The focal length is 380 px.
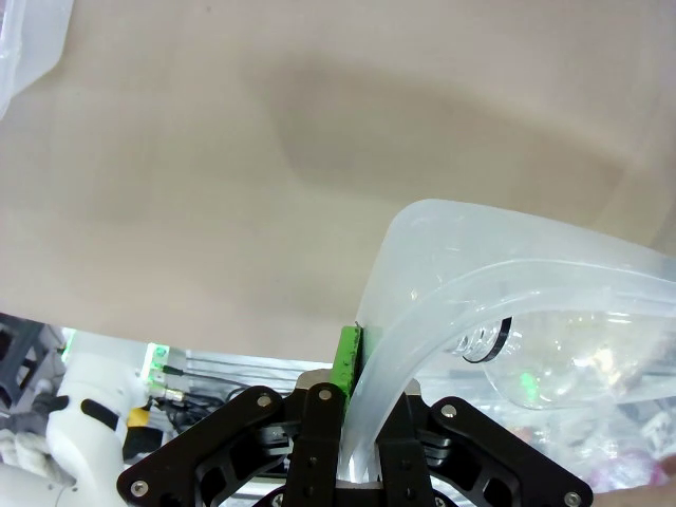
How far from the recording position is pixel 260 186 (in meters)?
0.290

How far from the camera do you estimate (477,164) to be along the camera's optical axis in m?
0.293

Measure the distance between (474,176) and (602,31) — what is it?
18.1 centimetres

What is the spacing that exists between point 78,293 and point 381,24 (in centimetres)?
37.4

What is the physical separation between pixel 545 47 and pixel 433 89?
103 millimetres

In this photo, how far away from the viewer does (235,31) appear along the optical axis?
21.9 cm

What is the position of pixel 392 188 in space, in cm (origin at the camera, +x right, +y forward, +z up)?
(4.4, 30.1, 5.6)

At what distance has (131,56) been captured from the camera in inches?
8.55

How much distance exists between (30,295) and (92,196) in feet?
0.575

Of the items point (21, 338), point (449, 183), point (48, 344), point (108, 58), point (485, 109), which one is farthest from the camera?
point (48, 344)

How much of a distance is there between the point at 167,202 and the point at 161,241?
4.0 cm

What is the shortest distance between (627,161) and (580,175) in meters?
0.067

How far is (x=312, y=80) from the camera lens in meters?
0.246

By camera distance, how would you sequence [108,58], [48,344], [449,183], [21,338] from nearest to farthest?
[108,58], [449,183], [21,338], [48,344]

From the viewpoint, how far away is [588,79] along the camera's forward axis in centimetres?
25.0

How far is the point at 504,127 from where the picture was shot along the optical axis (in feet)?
0.903

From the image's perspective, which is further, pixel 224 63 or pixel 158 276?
pixel 158 276

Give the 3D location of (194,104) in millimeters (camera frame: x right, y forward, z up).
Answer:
(-102, 246, 111)

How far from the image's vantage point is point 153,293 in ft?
1.126

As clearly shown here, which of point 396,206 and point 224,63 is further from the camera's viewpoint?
point 396,206

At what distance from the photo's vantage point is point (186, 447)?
0.083 meters

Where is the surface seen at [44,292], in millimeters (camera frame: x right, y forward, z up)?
(-320, 331, -36)

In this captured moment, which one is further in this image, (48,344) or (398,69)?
(48,344)
